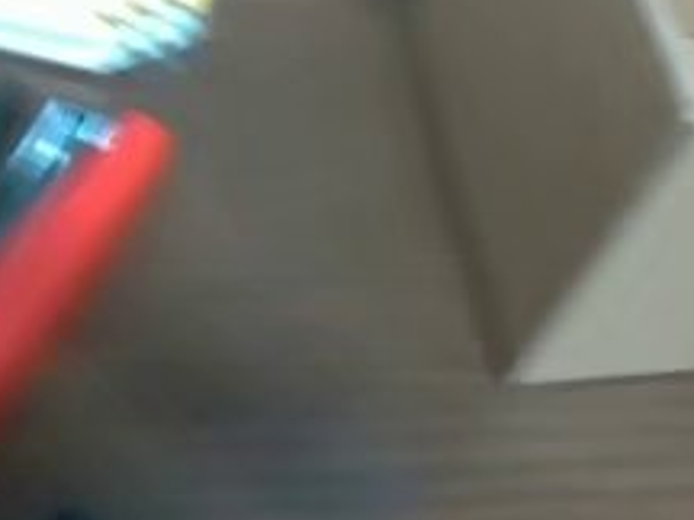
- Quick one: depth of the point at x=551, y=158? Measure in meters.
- 0.229 m.
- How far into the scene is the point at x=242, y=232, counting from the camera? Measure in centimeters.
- 26.6 cm.
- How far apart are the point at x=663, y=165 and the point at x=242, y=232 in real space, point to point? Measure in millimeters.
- 116 mm.
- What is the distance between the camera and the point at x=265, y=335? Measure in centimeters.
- 25.1 cm.
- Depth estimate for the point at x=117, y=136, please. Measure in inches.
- 9.8 in.
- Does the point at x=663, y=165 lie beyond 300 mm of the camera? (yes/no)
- No.
